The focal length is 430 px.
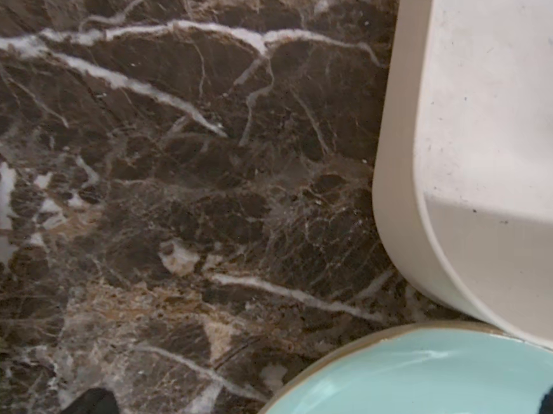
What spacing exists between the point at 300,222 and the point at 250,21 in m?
0.095

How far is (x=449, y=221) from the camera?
20.3cm

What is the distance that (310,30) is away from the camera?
0.689ft

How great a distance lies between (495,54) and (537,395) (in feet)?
0.507

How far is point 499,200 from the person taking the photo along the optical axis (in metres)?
0.205

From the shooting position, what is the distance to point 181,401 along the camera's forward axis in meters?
0.189

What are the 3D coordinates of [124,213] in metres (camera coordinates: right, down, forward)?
(-0.064, 0.002, 0.195)

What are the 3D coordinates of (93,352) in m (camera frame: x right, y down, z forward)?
(-0.073, 0.054, 0.190)

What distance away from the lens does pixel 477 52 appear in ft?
0.693

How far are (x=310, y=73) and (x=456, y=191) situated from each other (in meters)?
0.091

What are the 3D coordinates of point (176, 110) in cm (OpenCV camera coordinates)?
(-4.4, -4.2, 20.1)

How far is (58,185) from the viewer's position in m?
0.195

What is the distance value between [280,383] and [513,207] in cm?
13.7

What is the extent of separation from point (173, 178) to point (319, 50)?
0.299 ft

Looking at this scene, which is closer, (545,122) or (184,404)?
(184,404)

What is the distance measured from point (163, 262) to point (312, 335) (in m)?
0.071

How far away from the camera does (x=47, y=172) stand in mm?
195

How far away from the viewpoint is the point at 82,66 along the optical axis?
201 millimetres

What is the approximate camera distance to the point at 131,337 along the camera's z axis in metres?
0.191
